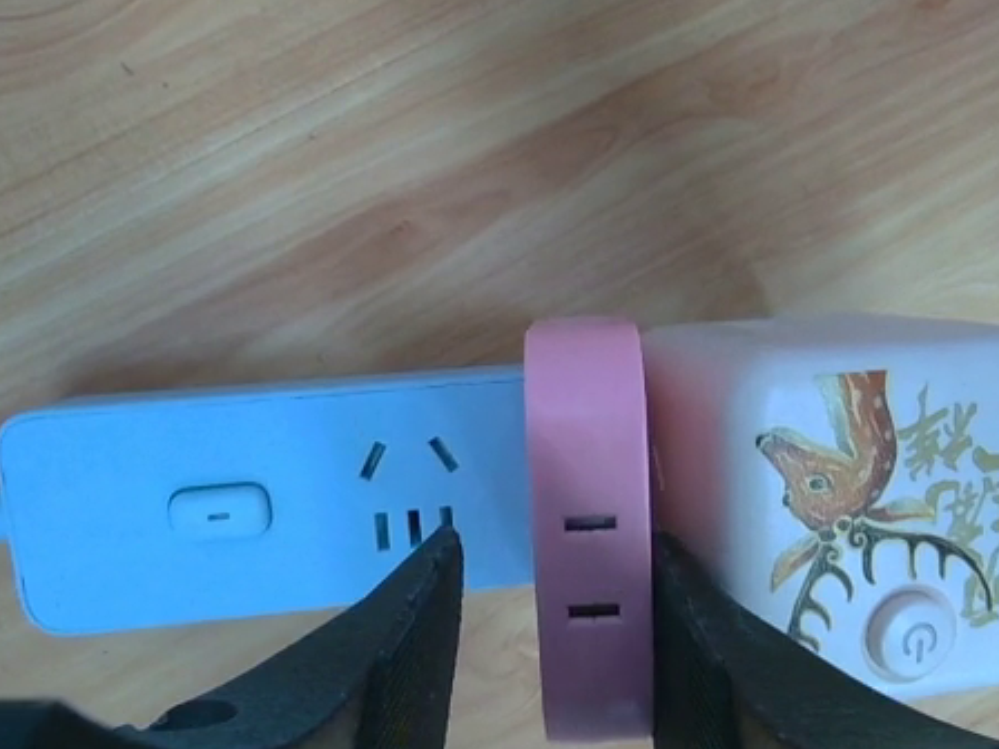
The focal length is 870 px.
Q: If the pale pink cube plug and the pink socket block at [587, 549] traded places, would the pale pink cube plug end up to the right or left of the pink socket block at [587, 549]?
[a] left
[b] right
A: a
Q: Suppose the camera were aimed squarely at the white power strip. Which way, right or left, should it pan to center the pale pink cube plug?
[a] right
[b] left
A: a
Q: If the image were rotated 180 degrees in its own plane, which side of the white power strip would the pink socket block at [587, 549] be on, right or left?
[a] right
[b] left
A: b
